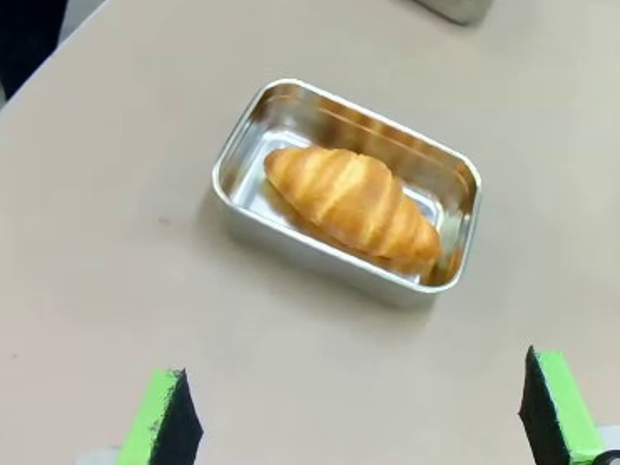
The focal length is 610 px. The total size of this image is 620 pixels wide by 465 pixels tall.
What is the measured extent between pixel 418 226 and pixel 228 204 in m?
0.147

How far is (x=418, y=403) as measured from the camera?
0.418 meters

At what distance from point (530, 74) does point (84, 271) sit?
497 mm

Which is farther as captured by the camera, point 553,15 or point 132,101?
point 553,15

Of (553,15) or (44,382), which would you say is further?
(553,15)

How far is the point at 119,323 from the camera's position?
1.299 ft

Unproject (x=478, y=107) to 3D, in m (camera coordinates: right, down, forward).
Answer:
(0.166, -0.122, 0.573)

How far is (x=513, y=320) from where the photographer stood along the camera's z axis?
469 mm

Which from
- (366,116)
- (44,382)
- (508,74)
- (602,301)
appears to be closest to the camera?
(44,382)

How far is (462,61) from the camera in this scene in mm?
601

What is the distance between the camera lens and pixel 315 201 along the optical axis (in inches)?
17.27

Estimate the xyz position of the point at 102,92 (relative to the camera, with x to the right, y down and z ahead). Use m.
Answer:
(-0.174, -0.115, 0.479)

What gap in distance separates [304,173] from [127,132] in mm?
148

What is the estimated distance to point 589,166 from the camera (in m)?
0.575

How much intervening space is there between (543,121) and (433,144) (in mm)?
203

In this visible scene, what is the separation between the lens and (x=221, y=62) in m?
0.522

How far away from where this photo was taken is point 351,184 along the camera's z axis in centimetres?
44.0

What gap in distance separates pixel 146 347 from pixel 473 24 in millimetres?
490

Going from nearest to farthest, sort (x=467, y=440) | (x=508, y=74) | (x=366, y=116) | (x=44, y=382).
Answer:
1. (x=44, y=382)
2. (x=467, y=440)
3. (x=366, y=116)
4. (x=508, y=74)

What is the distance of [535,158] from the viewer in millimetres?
560

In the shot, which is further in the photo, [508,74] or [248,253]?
[508,74]

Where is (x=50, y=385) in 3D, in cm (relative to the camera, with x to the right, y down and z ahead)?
(-17.0, 10.1, 36.5)

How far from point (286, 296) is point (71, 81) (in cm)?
25.8
